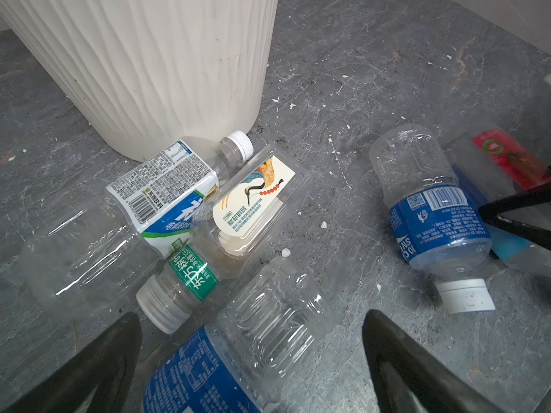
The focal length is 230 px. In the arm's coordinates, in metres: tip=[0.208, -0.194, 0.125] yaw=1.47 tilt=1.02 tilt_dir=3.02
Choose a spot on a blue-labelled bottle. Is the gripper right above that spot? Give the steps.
Blue-labelled bottle: pixel (245, 340)
Where the gripper would land: (247, 336)
Offset right in the picture ≈ -0.002 m
Offset up in the picture ≈ -0.001 m
Picture right, in the arm's axes = (cos(yaw), sin(yaw)) = (cos(1.47), sin(1.47)) = (0.101, 0.995)
Picture up, in the arm's axes = (-sin(yaw), cos(yaw)) = (-0.995, 0.101)
Move = offset right × picture right + offset up × picture up = -0.002 × (0.101, 0.995) + (-0.001) × (-0.995, 0.101) = (0.001, -0.002) m
Goal = tip + move = (0.208, -0.194) + (0.001, -0.002) = (0.209, -0.196) m
Distance to move = √(0.001² + (-0.002)²) = 0.002 m
Lined up (within 0.02 m)? 0.002 < 0.02, so yes
